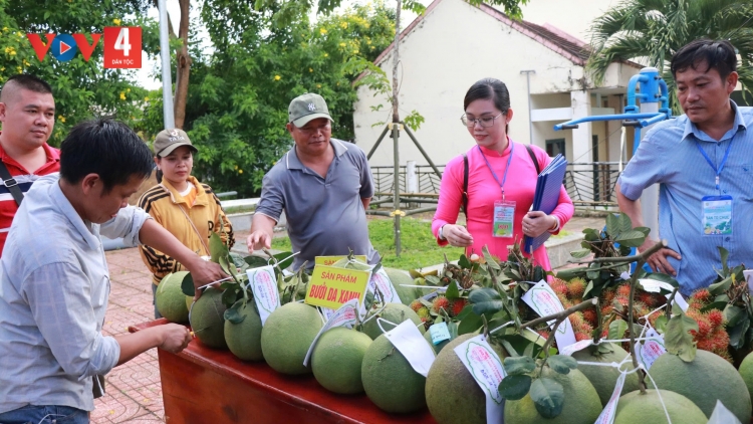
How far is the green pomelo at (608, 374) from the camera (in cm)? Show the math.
Edge pixels: (576, 351), (604, 406)
Actual size ≈ 12.8 cm
Apparent size = sqrt((604 - 576)^2 + (406 - 351)^2) = 62 px
Focal length ≈ 620 px
Depth = focal length * actual size / apparent size = 620 * 12.8 / 62 = 128.0 cm
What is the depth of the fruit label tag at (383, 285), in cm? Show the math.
Edge pixels: (379, 268), (398, 303)
Actual size ≈ 12.7 cm
Apparent size = sqrt((398 - 379)^2 + (303 - 268)^2) = 40 px
Depth = focal length * actual size / apparent size = 620 * 12.7 / 40 = 196.8 cm
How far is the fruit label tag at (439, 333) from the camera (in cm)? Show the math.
Edge pixels: (434, 323), (440, 343)
Actual size ≈ 5.3 cm
Apparent size = sqrt((440 - 434)^2 + (343 - 323)^2) = 21 px
Depth = focal length * actual size / apparent size = 620 * 5.3 / 21 = 156.5 cm
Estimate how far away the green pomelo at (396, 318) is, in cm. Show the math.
Edge pixels: (362, 328), (421, 322)
Actual size ≈ 16.9 cm
Apparent size = sqrt((421 - 362)^2 + (328 - 322)^2) = 59 px
Depth = focal length * actual size / apparent size = 620 * 16.9 / 59 = 177.6 cm
